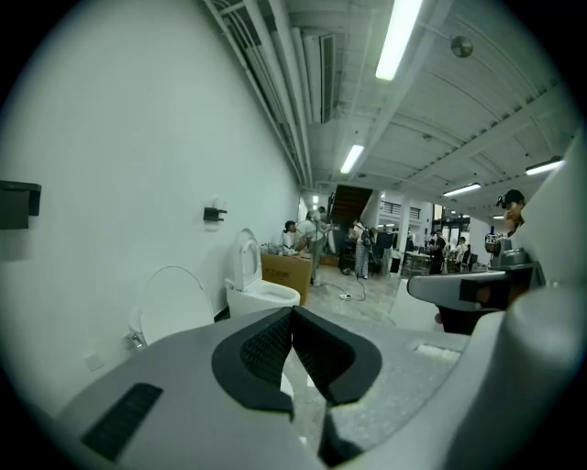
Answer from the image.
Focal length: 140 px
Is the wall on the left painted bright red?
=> No, the wall on the left is a pale, whitish colour.
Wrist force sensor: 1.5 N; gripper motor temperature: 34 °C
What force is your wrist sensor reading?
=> 1.5 N
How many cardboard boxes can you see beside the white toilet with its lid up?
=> There is one cardboard box beside it.
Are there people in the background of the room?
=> Yes, several people.
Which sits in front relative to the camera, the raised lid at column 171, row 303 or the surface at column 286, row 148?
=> the raised lid at column 171, row 303
